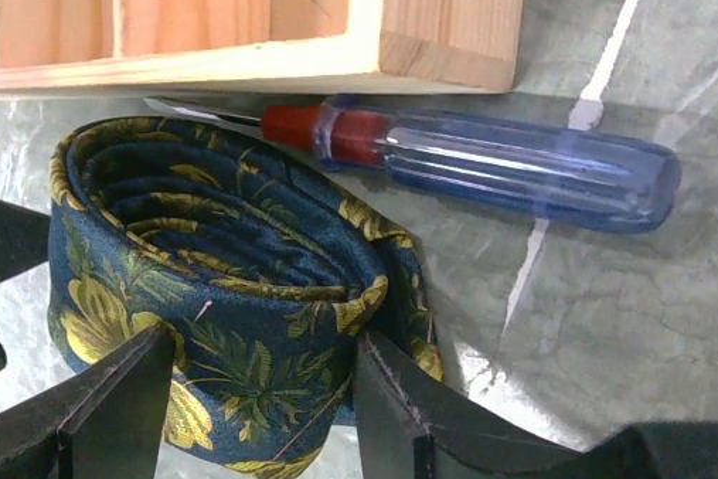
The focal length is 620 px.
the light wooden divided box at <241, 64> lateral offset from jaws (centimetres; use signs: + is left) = 0.3
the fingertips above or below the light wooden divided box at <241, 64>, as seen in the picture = below
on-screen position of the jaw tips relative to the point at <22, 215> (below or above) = below
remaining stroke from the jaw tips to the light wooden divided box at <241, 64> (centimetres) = 2.8
